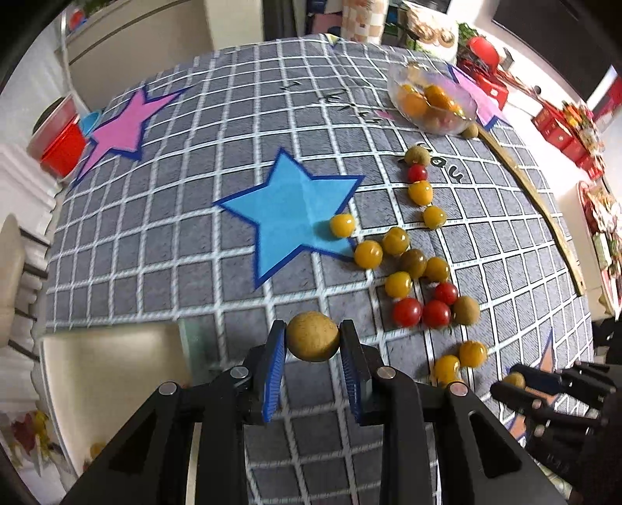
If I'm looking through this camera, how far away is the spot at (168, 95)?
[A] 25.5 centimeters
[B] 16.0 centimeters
[A]
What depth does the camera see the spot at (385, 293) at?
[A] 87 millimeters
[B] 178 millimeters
[B]
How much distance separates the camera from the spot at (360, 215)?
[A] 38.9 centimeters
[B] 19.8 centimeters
[B]
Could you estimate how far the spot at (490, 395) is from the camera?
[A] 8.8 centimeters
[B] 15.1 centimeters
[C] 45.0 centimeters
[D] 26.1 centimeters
[B]
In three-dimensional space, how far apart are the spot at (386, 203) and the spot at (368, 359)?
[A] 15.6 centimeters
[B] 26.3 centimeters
[A]
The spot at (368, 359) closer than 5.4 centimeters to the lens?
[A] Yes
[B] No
[B]
